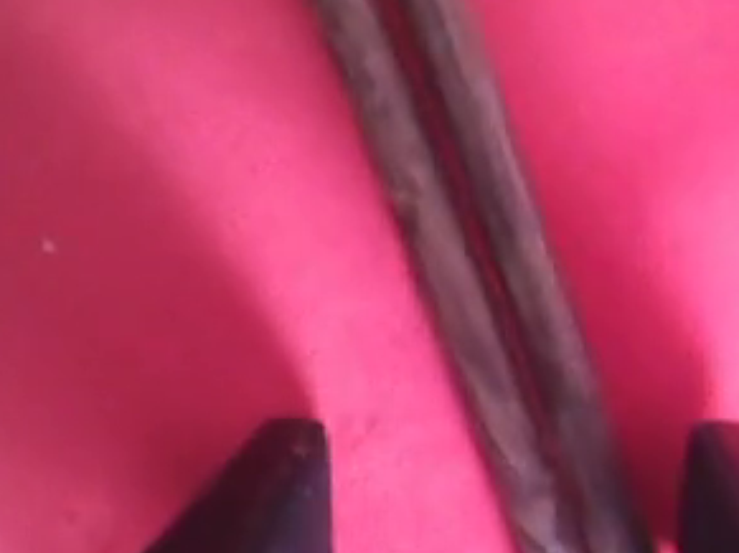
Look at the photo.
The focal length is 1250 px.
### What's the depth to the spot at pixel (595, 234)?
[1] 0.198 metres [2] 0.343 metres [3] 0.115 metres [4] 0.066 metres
3

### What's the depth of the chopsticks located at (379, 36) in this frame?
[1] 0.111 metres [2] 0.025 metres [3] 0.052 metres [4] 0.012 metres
1

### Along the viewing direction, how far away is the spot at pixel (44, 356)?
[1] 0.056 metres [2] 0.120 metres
2

